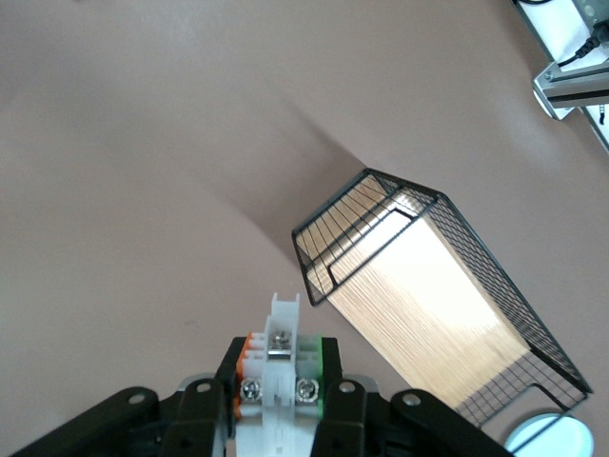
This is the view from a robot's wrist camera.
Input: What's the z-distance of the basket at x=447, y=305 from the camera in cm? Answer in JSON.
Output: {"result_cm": 45.8}
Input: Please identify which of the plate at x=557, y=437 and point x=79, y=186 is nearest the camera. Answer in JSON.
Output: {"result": "point x=79, y=186"}
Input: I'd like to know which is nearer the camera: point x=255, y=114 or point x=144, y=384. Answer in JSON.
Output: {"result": "point x=255, y=114"}
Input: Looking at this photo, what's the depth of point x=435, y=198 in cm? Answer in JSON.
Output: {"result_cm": 33.4}
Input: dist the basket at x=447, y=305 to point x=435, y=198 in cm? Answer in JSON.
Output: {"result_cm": 18.4}
